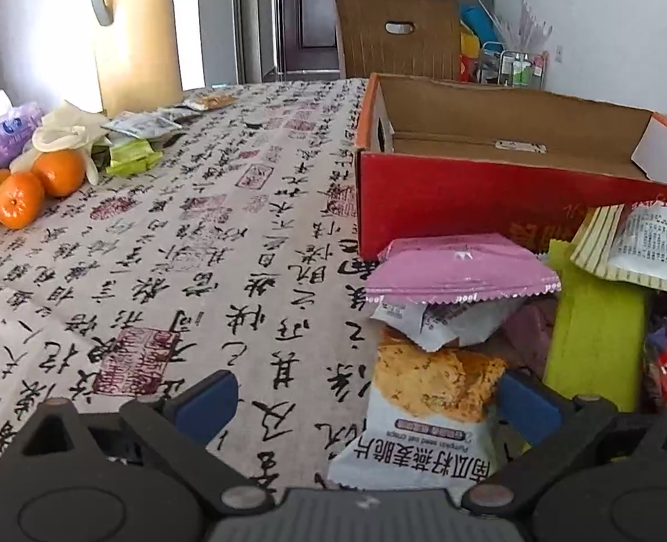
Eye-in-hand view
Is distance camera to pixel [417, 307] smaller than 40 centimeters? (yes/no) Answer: Yes
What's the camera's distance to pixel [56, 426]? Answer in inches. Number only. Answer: 3.0
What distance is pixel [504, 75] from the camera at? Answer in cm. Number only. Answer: 181.4
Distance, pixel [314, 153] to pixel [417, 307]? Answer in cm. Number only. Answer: 26.0
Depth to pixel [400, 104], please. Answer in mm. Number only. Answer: 401
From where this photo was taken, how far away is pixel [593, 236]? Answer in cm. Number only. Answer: 16.2
